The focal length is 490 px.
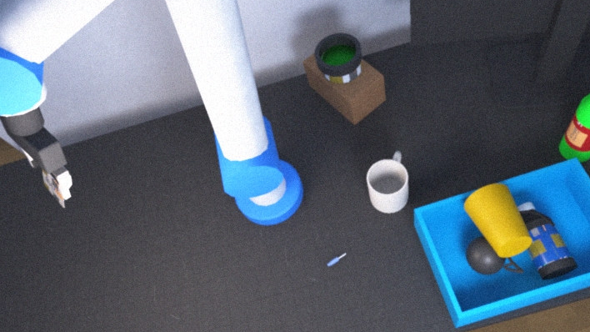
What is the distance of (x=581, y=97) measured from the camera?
3.182 feet

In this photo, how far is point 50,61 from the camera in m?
1.107

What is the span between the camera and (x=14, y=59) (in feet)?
1.870

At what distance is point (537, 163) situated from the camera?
3.062 feet

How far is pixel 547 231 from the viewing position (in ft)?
2.646

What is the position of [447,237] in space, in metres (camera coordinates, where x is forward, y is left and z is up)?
(0.899, -0.284, -0.133)

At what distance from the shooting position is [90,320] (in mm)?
976

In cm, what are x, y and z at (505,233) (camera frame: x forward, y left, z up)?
(76.0, -33.4, -10.8)

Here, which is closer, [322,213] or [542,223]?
[542,223]

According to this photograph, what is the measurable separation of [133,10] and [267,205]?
19.54 inches

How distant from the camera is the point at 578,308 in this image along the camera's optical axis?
148.7 centimetres

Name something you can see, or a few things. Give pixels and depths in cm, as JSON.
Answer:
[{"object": "cup", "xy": [498, 219], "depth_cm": 77.4}]

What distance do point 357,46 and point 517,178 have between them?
396 mm

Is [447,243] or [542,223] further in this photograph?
[447,243]

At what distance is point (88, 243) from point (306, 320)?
510 millimetres

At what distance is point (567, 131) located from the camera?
0.885 metres

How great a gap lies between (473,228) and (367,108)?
1.101 feet

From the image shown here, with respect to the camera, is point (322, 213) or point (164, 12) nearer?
point (322, 213)
